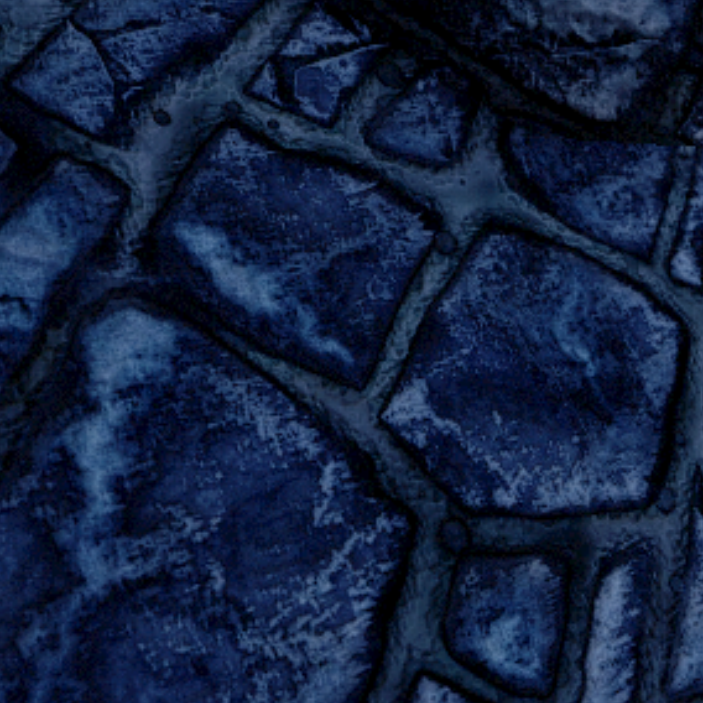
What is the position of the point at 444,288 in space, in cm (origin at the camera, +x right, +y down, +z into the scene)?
(18, -12, 149)

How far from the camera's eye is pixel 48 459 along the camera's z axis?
43.2 inches

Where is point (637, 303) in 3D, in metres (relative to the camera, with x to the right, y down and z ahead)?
(0.61, -0.10, 1.69)

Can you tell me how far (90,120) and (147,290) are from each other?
0.32 meters

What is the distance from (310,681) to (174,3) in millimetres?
1216

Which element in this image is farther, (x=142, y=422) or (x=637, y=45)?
(x=637, y=45)

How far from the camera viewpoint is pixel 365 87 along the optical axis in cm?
161

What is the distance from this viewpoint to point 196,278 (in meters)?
1.30

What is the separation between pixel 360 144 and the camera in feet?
5.09

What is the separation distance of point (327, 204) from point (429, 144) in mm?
301

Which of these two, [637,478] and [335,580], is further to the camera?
[637,478]

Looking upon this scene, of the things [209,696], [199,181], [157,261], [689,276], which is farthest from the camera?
[689,276]

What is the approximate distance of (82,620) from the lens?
104 cm

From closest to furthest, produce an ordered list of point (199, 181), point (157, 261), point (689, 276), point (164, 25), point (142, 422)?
point (142, 422) < point (157, 261) < point (199, 181) < point (164, 25) < point (689, 276)

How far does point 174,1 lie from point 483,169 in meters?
0.69

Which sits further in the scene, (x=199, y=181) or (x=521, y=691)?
(x=199, y=181)

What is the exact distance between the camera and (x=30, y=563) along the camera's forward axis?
104 cm

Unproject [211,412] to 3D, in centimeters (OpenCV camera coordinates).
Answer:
(-21, 9, 122)

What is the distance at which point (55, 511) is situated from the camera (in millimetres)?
1076

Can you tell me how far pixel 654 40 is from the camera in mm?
1466

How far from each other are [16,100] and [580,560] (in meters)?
1.22

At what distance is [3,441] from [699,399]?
133 centimetres

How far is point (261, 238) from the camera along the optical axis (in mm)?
1376
